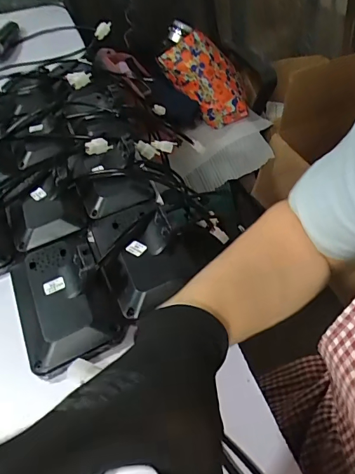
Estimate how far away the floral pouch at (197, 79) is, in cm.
116.8
